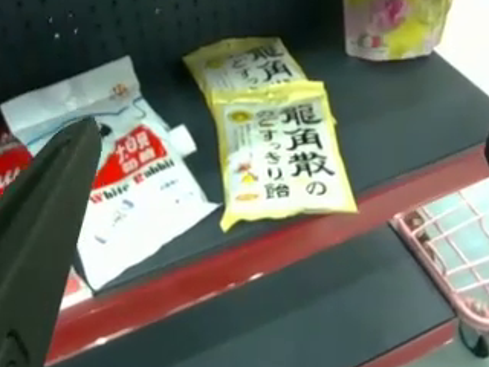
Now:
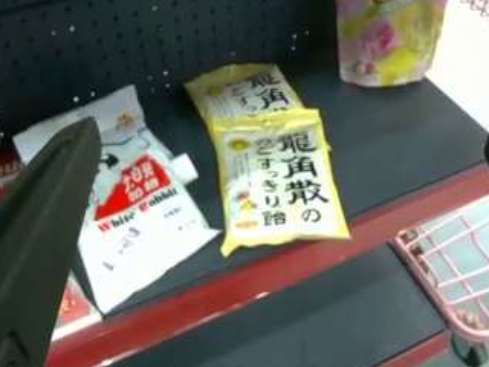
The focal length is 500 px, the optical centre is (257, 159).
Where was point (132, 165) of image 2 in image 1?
[126, 135]
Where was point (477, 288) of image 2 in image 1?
[486, 275]
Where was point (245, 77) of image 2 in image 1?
[246, 49]
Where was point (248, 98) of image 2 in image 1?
[249, 70]
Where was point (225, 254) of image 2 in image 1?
[224, 229]
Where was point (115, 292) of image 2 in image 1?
[107, 268]
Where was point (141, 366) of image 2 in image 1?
[137, 353]
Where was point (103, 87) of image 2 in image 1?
[97, 58]
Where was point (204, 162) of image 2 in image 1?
[202, 135]
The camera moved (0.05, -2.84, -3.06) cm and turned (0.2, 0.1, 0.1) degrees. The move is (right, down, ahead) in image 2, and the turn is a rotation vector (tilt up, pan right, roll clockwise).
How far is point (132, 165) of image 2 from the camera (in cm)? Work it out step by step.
Same point in image 1: (126, 135)
Lens distortion: small
With the camera's turn undone = (126, 135) rotated by (-0.2, -0.1, -0.1) degrees = (125, 137)
Shift in y = 137 - 165 = -28 px
Pixels from centre = 137 - 159 = -22 px
Depth = (focal length × move down - pixels from centre × move ahead) / shift = (500 × (-2.84) - (-22) × (-3.06)) / (-28) = (-1420 - 67.32) / (-28) = -1487.32 / (-28) = 53.1 cm
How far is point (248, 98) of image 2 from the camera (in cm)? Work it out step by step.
Same point in image 1: (249, 70)
Lens distortion: small
With the camera's turn undone = (249, 70) rotated by (-0.2, -0.1, -0.1) degrees = (248, 72)
Shift in y = 72 - 98 = -26 px
Pixels from centre = 72 - 159 = -87 px
Depth = (focal length × move down - pixels from centre × move ahead) / shift = (500 × (-2.84) - (-87) × (-3.06)) / (-26) = (-1420 - 266.22) / (-26) = -1686.22 / (-26) = 64.9 cm
